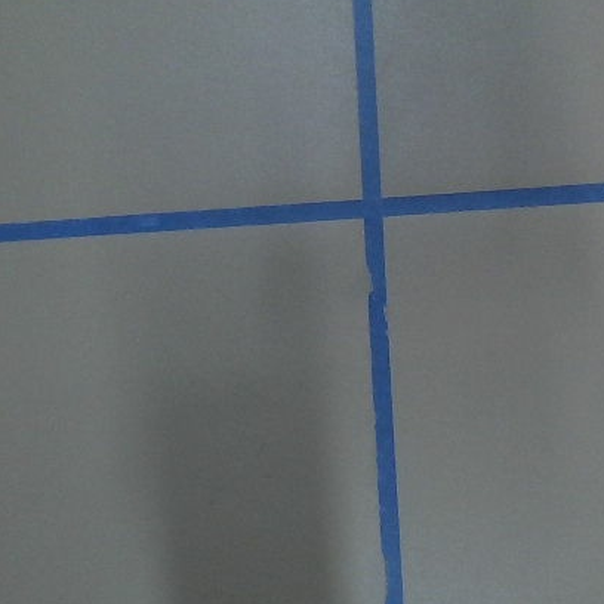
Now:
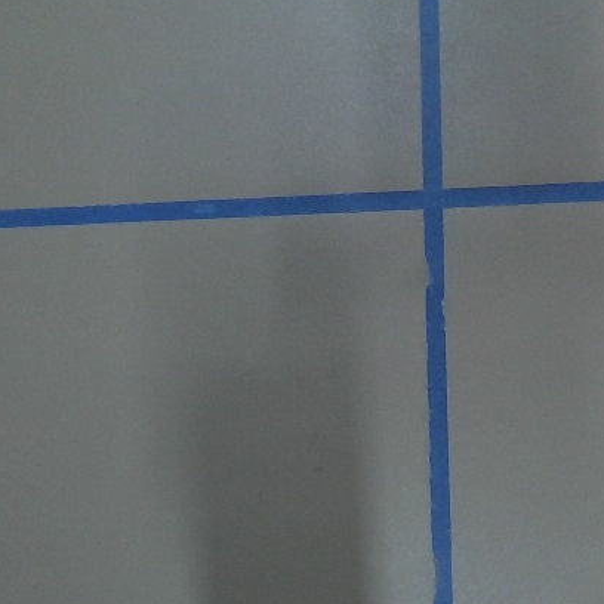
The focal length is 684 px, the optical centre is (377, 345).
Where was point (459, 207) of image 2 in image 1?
[399, 216]
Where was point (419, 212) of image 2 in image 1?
[359, 221]
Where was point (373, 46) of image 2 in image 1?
[310, 60]
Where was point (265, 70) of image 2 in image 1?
[204, 85]
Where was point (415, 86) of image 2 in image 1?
[352, 98]
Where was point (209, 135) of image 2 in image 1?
[150, 150]
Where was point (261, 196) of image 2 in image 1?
[203, 209]
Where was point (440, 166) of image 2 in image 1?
[378, 175]
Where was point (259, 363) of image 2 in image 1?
[206, 374]
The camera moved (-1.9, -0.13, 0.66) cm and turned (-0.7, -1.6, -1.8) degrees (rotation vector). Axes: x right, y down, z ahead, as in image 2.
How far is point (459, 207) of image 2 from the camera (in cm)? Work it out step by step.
In image 1: (399, 216)
Lens distortion: small
With the camera's turn undone = (399, 216) rotated by (0.7, 1.6, 1.8) degrees = (422, 208)
Shift in x = 422 - 459 = -37 px
Pixels from centre = 422 - 377 = 45 px
Depth = (focal length * move right - pixels from centre * move ahead) / shift = (684 * (-1.9) - 45 * 0.66) / (-37) = (-1299.6 - 29.7) / (-37) = -1329.3 / (-37) = 35.9 cm
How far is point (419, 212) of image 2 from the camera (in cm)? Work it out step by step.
In image 1: (359, 221)
Lens distortion: small
With the camera's turn undone = (359, 221) rotated by (0.7, 1.6, 1.8) degrees = (382, 212)
Shift in x = 382 - 419 = -37 px
Pixels from centre = 382 - 377 = 5 px
Depth = (focal length * move right - pixels from centre * move ahead) / shift = (684 * (-1.9) - 5 * 0.66) / (-37) = (-1299.6 - 3.3) / (-37) = -1302.9 / (-37) = 35.2 cm
